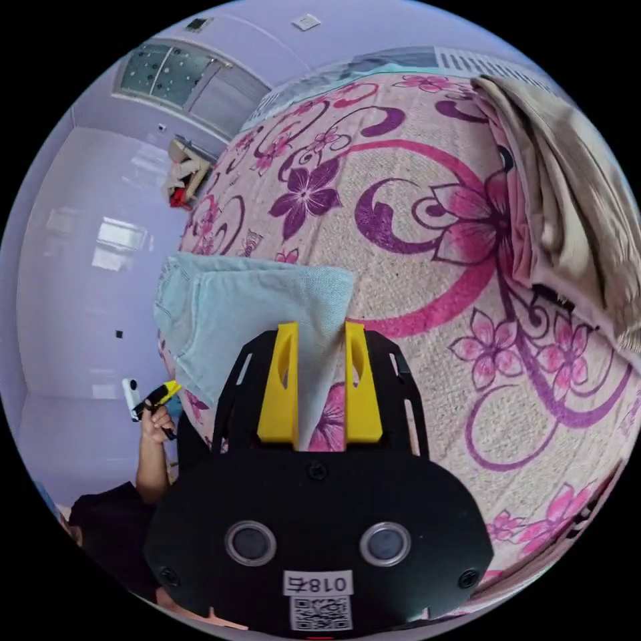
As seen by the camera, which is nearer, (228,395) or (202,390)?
(228,395)

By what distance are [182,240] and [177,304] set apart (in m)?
0.325

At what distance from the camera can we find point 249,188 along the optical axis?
1.042 feet

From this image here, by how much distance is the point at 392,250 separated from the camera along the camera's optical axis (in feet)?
0.509

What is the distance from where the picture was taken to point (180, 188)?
3.898ft

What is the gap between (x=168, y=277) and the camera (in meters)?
0.446

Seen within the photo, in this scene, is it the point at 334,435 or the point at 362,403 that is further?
the point at 334,435

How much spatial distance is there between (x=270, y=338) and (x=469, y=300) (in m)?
0.143

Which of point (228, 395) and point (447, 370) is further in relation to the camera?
point (447, 370)

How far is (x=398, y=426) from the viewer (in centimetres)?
6.2

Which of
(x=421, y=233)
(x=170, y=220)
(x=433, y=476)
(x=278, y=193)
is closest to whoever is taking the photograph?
(x=433, y=476)

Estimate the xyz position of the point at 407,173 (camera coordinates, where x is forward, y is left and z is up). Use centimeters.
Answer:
(14.6, -8.8, 15.9)

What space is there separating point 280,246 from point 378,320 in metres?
0.170

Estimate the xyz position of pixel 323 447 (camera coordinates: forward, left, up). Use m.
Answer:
(0.178, 0.000, -0.128)

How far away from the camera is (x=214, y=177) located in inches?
19.66

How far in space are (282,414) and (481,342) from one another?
0.139 meters

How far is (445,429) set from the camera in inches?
4.53

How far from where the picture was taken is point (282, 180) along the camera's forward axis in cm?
25.5

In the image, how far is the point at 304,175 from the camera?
8.88 inches

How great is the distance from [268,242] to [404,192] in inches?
7.66

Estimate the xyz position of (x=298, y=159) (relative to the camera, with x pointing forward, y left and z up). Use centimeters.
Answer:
(23.9, 4.2, 27.9)

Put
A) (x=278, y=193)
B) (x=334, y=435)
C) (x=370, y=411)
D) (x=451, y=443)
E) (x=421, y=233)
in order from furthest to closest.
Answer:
(x=278, y=193), (x=334, y=435), (x=421, y=233), (x=451, y=443), (x=370, y=411)

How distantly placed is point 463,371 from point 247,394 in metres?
0.142
